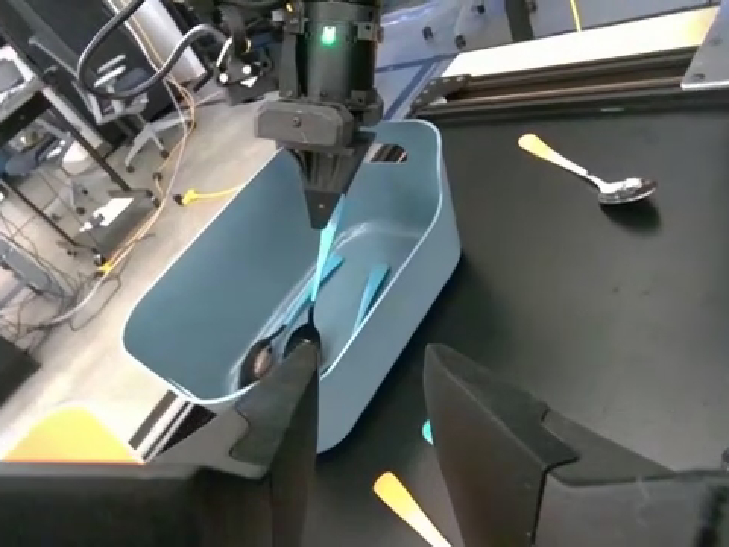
Question: If the camera pans left, will the blue bin at <231, 287> drift toward the middle of the frame?
Answer: yes

Question: If only the right half of the picture were blacked out, would the blue bin at <231, 287> be mostly blacked out too?
Answer: no

Question: With the camera's rightward direction counted as positive, is the sideways correction the gripper needs to line up with the silver spoon at <618, 192> positive or negative?
Answer: positive

